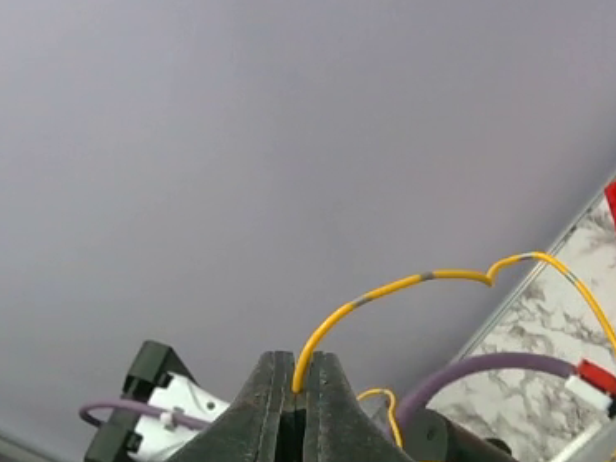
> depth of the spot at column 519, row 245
878 millimetres
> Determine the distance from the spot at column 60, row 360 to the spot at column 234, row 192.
292 millimetres
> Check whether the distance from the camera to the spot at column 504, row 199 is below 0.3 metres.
No
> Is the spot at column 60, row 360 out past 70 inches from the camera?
No
